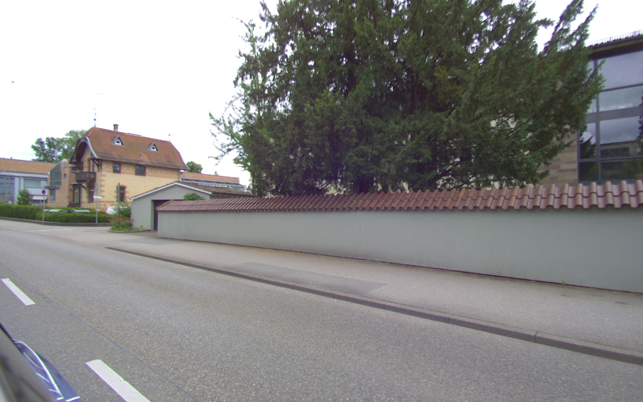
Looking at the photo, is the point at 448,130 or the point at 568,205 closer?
the point at 568,205

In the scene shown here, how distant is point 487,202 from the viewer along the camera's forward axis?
7.45 metres

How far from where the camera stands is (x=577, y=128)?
386 inches

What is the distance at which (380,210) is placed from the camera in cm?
891

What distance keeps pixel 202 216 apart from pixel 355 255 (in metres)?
7.86

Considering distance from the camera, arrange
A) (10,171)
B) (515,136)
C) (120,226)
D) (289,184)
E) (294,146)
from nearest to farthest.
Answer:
(515,136), (294,146), (289,184), (120,226), (10,171)

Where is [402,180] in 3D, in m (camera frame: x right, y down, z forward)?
(2.40, -0.60, 10.14)

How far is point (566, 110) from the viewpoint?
8924 mm

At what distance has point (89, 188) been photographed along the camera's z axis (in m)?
42.5

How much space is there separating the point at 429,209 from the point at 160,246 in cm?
1079

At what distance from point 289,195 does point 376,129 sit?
5.04 m

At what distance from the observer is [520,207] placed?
22.5ft

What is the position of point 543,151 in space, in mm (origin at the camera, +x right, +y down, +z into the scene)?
(5556, -1206, 8620)

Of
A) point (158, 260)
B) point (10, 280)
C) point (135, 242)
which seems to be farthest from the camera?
point (135, 242)

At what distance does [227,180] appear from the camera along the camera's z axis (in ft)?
250

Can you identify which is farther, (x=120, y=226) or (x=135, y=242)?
(x=120, y=226)

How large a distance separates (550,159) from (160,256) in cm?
1191

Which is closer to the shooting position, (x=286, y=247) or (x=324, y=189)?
(x=286, y=247)

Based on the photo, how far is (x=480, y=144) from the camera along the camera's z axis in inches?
369

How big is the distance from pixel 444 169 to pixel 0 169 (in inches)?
3262

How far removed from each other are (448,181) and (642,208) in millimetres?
6793

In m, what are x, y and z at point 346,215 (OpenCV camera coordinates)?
(0.70, 0.40, 9.58)

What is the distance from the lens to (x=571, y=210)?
6.39 metres
